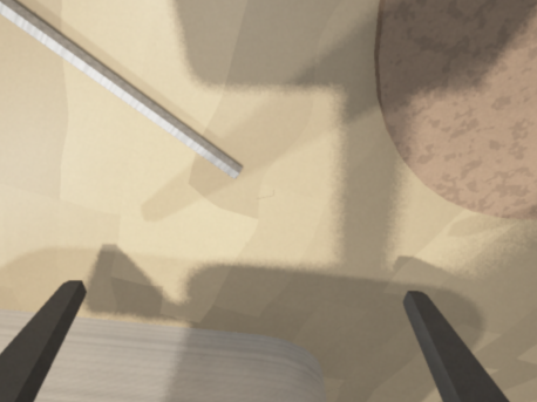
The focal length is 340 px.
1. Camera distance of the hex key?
roughly 70 mm
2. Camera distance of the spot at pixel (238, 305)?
roughly 131 mm
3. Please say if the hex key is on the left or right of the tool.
left
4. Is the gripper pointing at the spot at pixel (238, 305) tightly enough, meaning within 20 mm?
no
